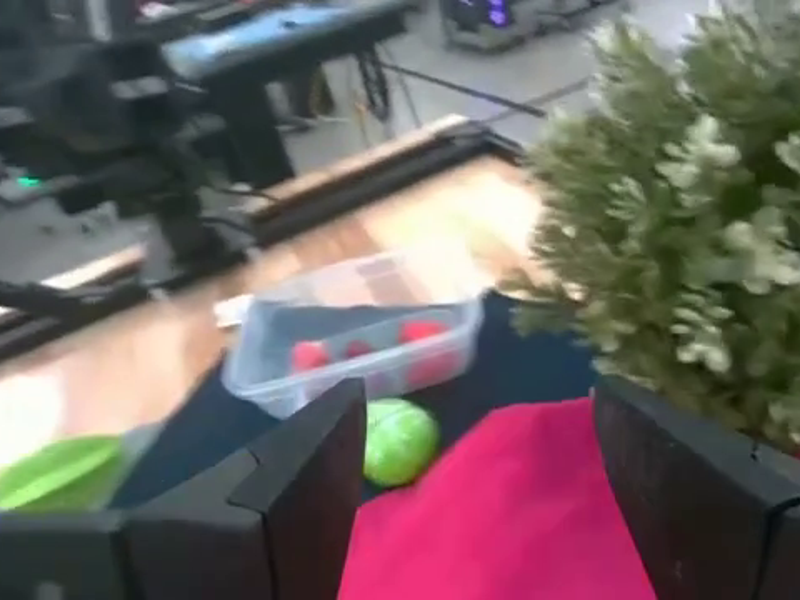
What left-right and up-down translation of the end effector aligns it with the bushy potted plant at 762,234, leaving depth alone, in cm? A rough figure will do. 8 cm right, 2 cm up
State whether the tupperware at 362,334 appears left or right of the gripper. left
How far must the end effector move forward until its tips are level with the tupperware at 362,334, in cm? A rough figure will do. ~31 cm
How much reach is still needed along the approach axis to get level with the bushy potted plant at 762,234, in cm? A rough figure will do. ~5 cm
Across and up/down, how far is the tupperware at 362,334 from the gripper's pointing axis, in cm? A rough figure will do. 7 cm left, 12 cm down
